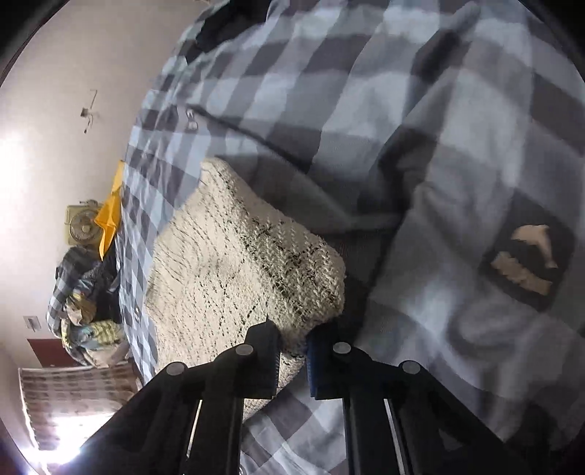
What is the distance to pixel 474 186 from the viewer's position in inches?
3.94

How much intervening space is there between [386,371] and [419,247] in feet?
0.284

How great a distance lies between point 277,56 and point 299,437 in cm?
44.1

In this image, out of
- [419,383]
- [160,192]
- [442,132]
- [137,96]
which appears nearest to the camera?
[419,383]

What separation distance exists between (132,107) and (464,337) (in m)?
2.217

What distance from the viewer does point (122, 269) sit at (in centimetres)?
66.8

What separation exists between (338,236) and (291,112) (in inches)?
5.34

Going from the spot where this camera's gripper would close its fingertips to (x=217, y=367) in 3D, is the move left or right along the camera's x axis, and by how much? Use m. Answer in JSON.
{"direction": "left", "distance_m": 0.026}

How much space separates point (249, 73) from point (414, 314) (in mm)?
339

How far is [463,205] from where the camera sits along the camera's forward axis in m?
0.106

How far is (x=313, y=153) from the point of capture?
0.177m

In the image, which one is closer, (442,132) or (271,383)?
(271,383)

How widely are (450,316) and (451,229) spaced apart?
0.170ft

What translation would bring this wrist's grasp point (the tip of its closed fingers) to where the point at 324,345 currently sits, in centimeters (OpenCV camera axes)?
(1.1, 0.0, -5.0)

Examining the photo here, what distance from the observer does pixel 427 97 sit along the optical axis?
11.2cm

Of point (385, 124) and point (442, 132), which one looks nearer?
point (442, 132)

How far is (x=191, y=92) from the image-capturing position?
0.355 metres

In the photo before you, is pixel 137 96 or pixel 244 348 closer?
pixel 244 348

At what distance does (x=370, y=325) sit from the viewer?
13.9 cm

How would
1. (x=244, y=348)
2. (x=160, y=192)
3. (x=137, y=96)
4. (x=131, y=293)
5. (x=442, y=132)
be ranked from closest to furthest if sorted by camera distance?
(x=244, y=348) → (x=442, y=132) → (x=160, y=192) → (x=131, y=293) → (x=137, y=96)

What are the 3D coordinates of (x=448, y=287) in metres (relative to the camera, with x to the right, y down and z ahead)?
(0.092, 0.022, 0.108)

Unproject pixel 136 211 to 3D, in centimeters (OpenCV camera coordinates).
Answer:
(-45.4, -10.9, 53.4)

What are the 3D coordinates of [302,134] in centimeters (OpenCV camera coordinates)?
(0.9, -10.4, 18.5)

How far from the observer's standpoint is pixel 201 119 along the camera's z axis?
30.1 cm

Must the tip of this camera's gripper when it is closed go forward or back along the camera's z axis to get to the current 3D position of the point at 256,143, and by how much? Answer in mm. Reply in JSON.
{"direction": "forward", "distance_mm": 87}

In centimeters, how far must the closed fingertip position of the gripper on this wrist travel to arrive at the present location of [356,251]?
5.8

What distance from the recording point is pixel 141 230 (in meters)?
0.489
